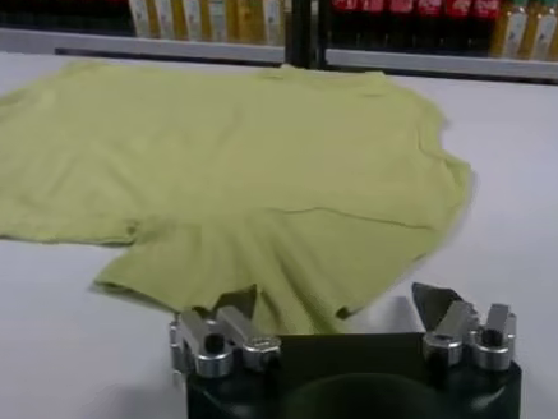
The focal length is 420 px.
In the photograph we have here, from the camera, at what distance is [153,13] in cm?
116.0

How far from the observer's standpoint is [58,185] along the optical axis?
1.116 ft

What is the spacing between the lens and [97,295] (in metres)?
0.24

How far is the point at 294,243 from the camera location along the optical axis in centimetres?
26.5

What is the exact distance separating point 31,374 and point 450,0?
112.7 centimetres

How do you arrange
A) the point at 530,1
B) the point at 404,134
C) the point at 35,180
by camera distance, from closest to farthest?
1. the point at 35,180
2. the point at 404,134
3. the point at 530,1

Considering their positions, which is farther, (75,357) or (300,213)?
(300,213)

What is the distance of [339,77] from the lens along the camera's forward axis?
604 mm

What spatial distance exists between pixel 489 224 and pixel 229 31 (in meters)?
1.03

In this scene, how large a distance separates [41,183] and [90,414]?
0.725 feet

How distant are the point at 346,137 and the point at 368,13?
0.79 metres

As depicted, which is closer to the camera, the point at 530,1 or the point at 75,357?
the point at 75,357

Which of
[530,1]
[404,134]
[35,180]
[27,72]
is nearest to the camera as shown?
[35,180]

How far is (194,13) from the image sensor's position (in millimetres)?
1136

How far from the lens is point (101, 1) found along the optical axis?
1170 millimetres

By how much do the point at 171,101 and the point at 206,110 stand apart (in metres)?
0.05

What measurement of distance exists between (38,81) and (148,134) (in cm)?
26.0

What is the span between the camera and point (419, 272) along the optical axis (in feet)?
0.81

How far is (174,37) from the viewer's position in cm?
117.5

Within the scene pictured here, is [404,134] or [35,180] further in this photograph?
[404,134]

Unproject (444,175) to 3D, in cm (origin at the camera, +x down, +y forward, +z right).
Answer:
(-2.9, 34.8, 14.4)

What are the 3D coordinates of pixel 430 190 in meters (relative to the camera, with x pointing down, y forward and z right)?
(-0.015, 0.326, 0.123)

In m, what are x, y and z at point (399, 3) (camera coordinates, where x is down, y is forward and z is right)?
(-0.524, 1.021, 0.305)
